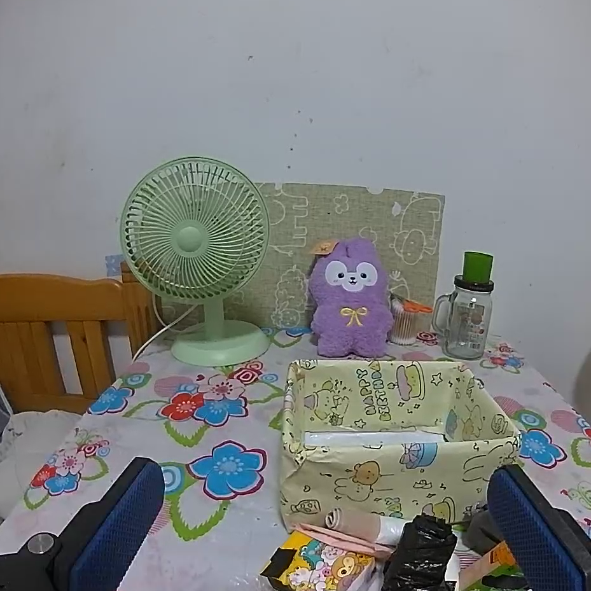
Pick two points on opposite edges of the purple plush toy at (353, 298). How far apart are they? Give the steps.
Real size ≈ 12.7 cm
Opposite edges: (316, 301), (387, 296)
Size in pixels = √((387 - 316)² + (301 - 296)²) = 71 px
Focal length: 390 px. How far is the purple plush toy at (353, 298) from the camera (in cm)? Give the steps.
Distance = focal length × real size / size in pixels = 390 × 12.7 / 71 = 69.8 cm
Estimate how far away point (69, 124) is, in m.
0.60
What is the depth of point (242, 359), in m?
0.64
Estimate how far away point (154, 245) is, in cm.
50.2
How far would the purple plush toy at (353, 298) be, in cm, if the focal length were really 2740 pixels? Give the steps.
Distance = focal length × real size / size in pixels = 2740 × 12.7 / 71 = 490.1 cm
